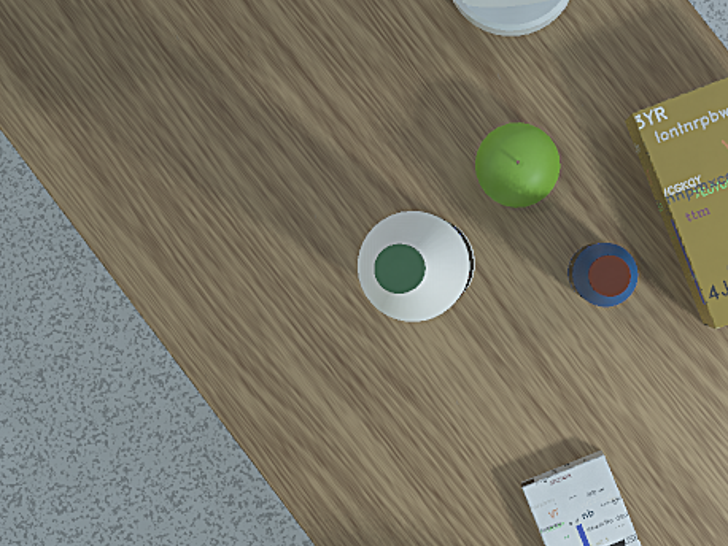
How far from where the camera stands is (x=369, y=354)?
3.584 feet

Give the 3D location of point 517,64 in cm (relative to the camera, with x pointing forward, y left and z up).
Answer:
(107.5, -12.7, 17.3)

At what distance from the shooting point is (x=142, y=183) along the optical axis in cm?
111.0

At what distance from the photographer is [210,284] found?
1.106 meters

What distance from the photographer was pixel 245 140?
1100 mm

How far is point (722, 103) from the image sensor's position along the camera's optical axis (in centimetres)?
99.4

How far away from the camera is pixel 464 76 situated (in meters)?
1.080

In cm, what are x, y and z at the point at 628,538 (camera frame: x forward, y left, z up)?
(104.7, -21.1, -21.3)

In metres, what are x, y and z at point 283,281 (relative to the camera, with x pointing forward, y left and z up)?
(1.099, 0.066, -0.007)

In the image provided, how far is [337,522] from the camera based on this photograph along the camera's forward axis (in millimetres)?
1098

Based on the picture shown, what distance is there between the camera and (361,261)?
896 mm

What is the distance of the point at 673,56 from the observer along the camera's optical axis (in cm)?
106.1
